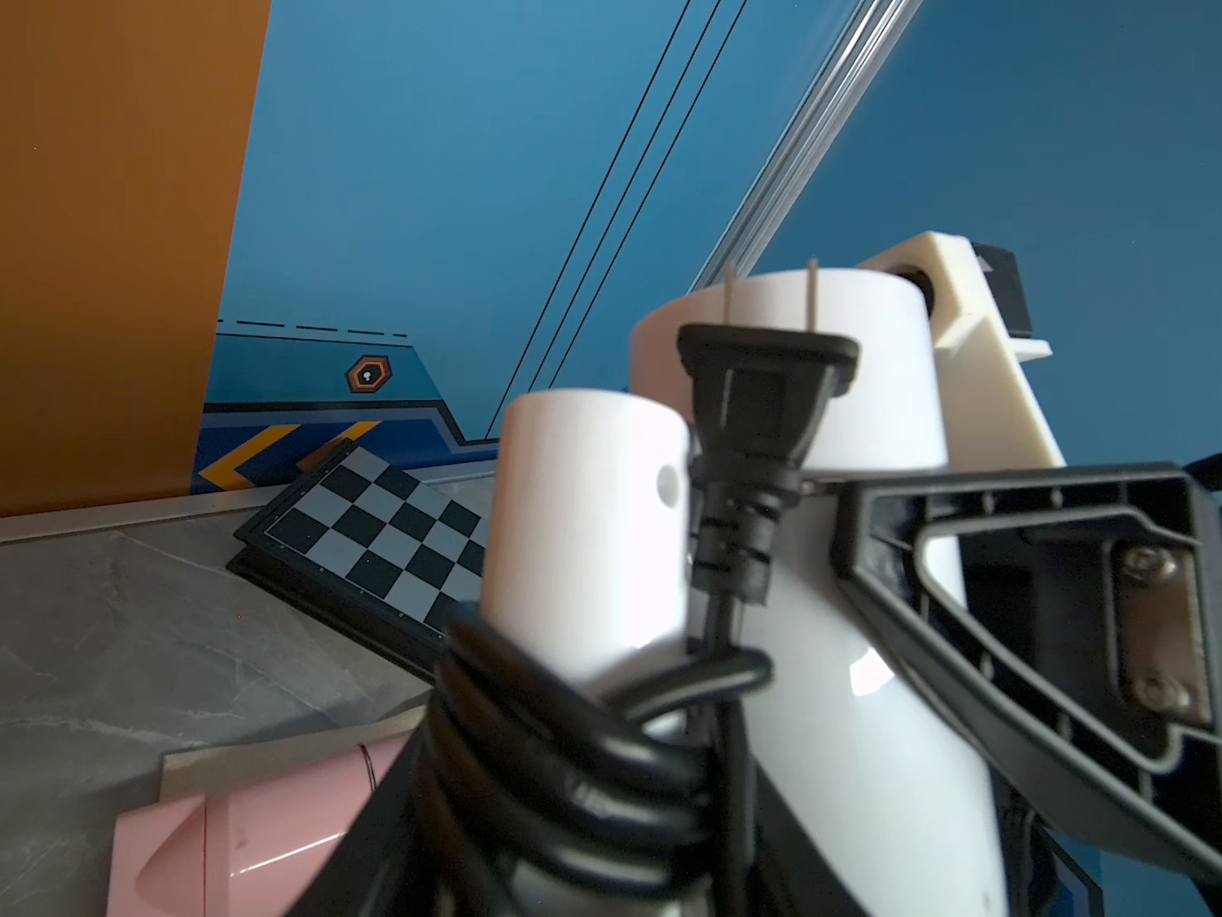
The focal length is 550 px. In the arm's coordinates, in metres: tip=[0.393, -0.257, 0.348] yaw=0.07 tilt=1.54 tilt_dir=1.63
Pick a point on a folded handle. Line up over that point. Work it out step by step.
Folded handle: at (591, 538)
Spot straight below the gripper: (578, 736)
Offset right in the picture ≈ -0.018 m (measured in the arm's xy plane; from this camera angle, the point appears right of the landing spot)
Offset up in the picture ≈ -0.002 m
Picture right, in the arm's axes = (cos(yaw), sin(yaw)) = (cos(0.07), sin(0.07)) = (0.998, 0.070)
Picture up, in the arm's axes = (-sin(yaw), cos(yaw)) = (-0.070, 0.998)
Move = offset right · picture right + offset up · picture up = -0.018 · (0.998, 0.070) + (-0.002) · (-0.070, 0.998) = (-0.018, -0.003) m
Target = tip + move = (0.393, -0.257) + (-0.018, -0.003) = (0.375, -0.260) m
Length of the move = √((-0.018)² + (-0.003)²) = 0.018 m
Lined up to begin with (within 0.02 m)? 0.018 < 0.02, so yes
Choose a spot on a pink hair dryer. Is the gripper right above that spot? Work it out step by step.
Pink hair dryer: at (237, 845)
Spot straight below the gripper: (578, 736)
Offset right in the picture ≈ -0.051 m
Offset up in the picture ≈ 0.085 m (measured in the arm's xy plane; from this camera angle, the point appears below the landing spot)
Picture right, in the arm's axes = (cos(yaw), sin(yaw)) = (cos(0.07), sin(0.07)) = (0.998, 0.070)
Picture up, in the arm's axes = (-sin(yaw), cos(yaw)) = (-0.070, 0.998)
Move = offset right · picture right + offset up · picture up = -0.051 · (0.998, 0.070) + 0.085 · (-0.070, 0.998) = (-0.057, 0.081) m
Target = tip + move = (0.393, -0.257) + (-0.057, 0.081) = (0.336, -0.176) m
Length of the move = √((-0.057)² + 0.081²) = 0.099 m
Lined up (within 0.02 m)? 0.099 ≥ 0.02, so no
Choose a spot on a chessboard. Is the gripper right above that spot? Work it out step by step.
Chessboard: at (380, 531)
Spot straight below the gripper: (578, 736)
Offset right in the picture ≈ -0.054 m
Offset up in the picture ≈ 0.330 m
Picture right, in the arm's axes = (cos(yaw), sin(yaw)) = (cos(0.07), sin(0.07)) = (0.998, 0.070)
Picture up, in the arm's axes = (-sin(yaw), cos(yaw)) = (-0.070, 0.998)
Move = offset right · picture right + offset up · picture up = -0.054 · (0.998, 0.070) + 0.330 · (-0.070, 0.998) = (-0.077, 0.326) m
Target = tip + move = (0.393, -0.257) + (-0.077, 0.326) = (0.316, 0.069) m
Length of the move = √((-0.077)² + 0.326²) = 0.335 m
Lined up (within 0.02 m)? 0.335 ≥ 0.02, so no
